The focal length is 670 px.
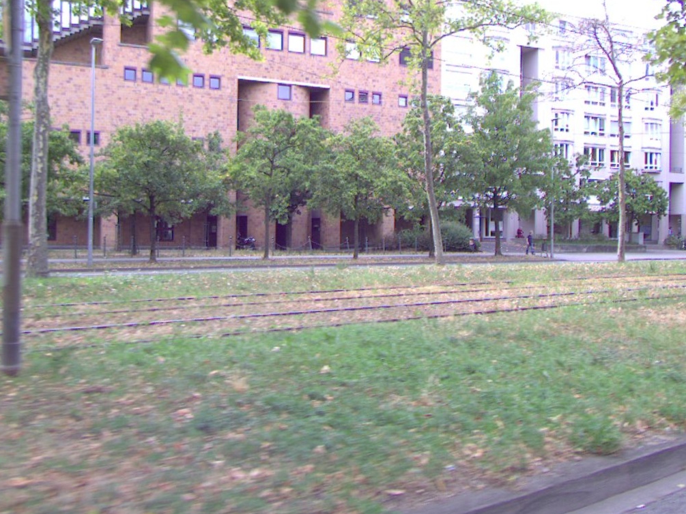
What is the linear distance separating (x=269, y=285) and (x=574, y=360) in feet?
30.2

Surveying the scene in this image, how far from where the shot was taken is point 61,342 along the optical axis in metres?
7.05

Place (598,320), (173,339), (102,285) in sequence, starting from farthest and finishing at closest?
(102,285), (598,320), (173,339)

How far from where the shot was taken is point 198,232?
50693 millimetres

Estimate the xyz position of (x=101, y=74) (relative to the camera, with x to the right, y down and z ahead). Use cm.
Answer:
(-1640, -1185, 4398)

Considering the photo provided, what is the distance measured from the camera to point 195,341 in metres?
7.08

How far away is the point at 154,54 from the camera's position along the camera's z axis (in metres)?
4.35

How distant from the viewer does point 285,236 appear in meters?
45.0

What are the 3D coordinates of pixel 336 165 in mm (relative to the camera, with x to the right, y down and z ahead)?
(-371, -4458, 34105)

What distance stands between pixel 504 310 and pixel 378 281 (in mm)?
6139

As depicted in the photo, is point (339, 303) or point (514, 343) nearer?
point (514, 343)

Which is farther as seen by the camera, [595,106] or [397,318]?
[595,106]

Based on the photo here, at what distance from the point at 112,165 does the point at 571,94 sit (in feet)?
158

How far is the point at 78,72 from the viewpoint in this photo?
1703 inches

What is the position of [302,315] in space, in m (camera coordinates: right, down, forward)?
(-0.63, 0.84, 10.21)

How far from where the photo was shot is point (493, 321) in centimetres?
894

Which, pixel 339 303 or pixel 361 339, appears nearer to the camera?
pixel 361 339

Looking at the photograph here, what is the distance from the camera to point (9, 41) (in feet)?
17.9

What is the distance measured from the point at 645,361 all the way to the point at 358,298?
674 centimetres

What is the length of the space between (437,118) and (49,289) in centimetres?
2784

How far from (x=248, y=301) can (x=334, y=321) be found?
282 centimetres

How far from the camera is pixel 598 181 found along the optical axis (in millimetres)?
59696

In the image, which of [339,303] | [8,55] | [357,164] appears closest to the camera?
[8,55]
